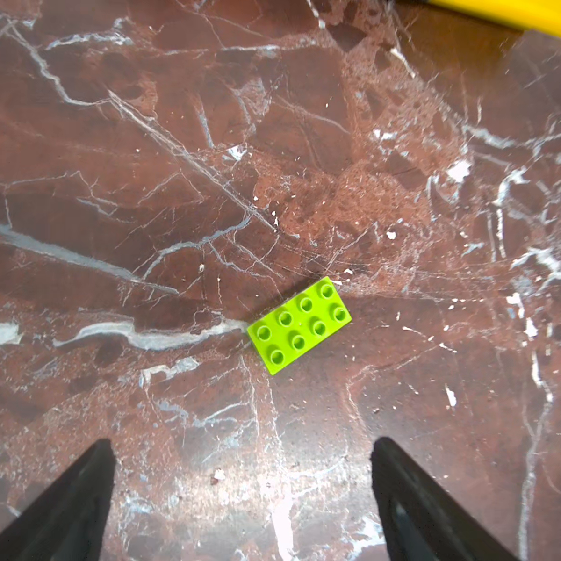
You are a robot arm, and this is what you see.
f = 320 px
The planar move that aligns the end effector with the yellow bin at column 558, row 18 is 21.8 centimeters to the right and 14.1 centimeters up.
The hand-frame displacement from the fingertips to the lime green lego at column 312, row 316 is 4.4 centimeters to the right, 2.3 centimeters down and 10.7 centimeters forward.
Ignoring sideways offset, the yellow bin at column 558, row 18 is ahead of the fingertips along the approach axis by 20.7 centimeters.
